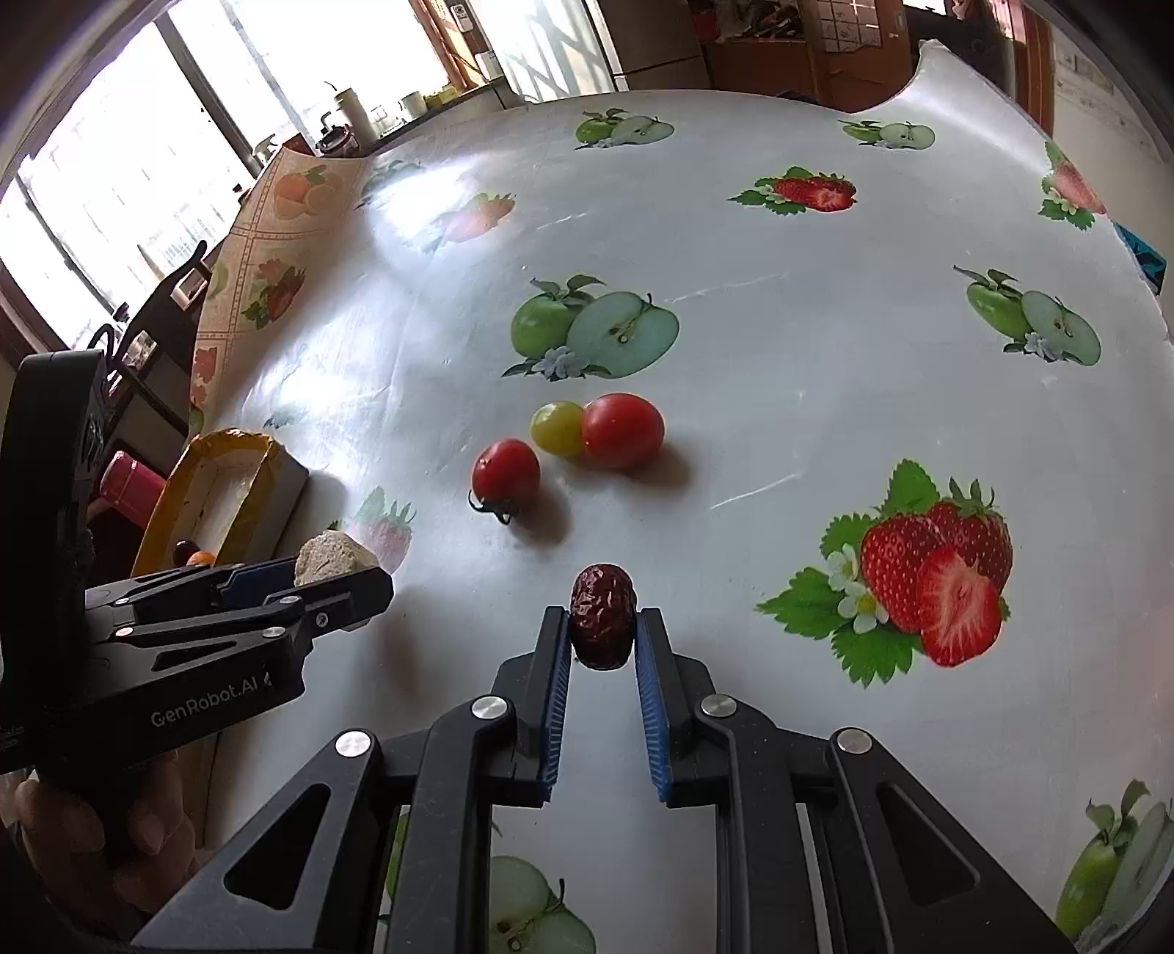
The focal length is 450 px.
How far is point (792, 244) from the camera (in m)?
0.212
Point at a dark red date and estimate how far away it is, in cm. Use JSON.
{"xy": [601, 597], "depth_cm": 11.9}
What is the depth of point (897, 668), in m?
0.109
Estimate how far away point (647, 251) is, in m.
0.239
